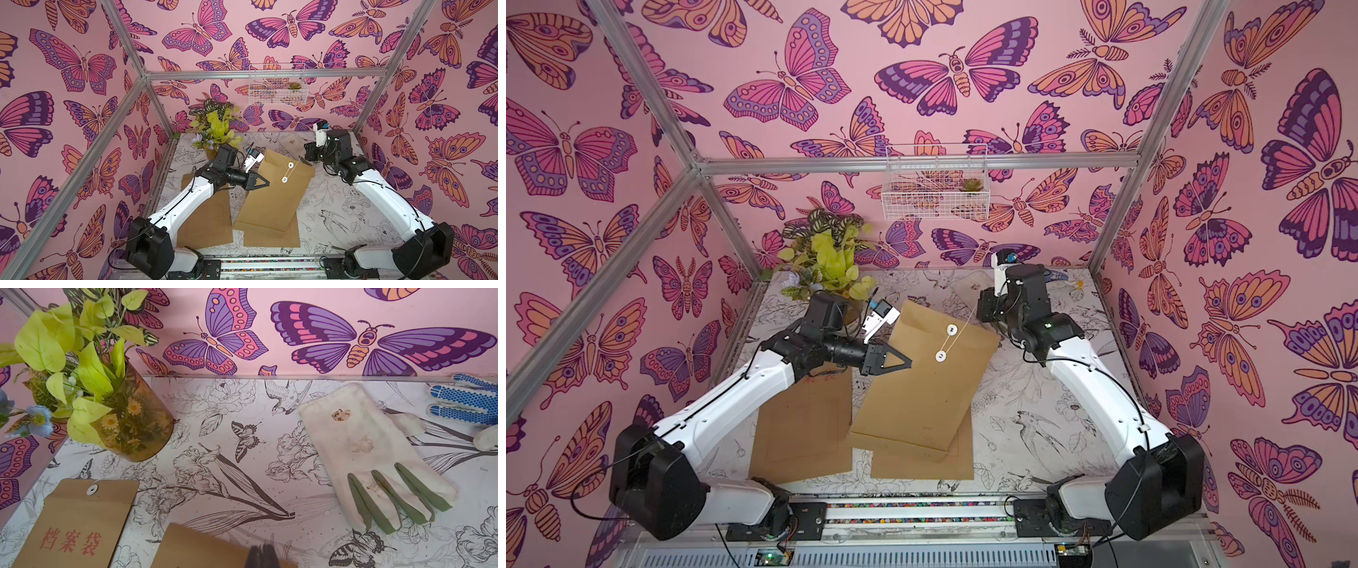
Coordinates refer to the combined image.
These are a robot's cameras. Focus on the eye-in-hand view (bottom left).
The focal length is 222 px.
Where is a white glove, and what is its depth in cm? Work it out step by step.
Location: (371, 451)
Endpoints: (347, 385), (407, 516)
Size in the image = √((407 - 347)² + (516 - 385)²) = 144 px
True size ≈ 23.8 cm
Depth = focal length · true size / size in the image = 222 · 23.8 / 144 = 36.7 cm
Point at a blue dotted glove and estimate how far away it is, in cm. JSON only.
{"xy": [497, 403], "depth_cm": 35.3}
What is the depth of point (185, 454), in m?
0.481
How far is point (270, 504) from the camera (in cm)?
38.1
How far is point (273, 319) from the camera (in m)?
0.436
